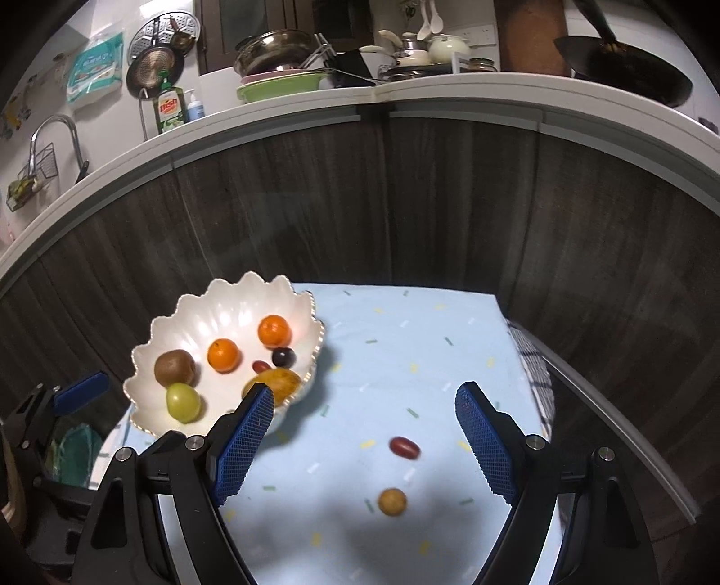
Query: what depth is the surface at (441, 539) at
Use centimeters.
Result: approx. 17.7 centimeters
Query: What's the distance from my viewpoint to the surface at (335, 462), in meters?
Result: approx. 0.252 meters
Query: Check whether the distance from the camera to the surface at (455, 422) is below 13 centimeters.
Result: no
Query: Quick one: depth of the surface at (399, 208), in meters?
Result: approx. 0.619 meters
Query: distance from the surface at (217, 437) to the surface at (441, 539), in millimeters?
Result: approx. 224 millimeters
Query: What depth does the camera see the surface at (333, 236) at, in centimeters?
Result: approx. 63.9 centimeters
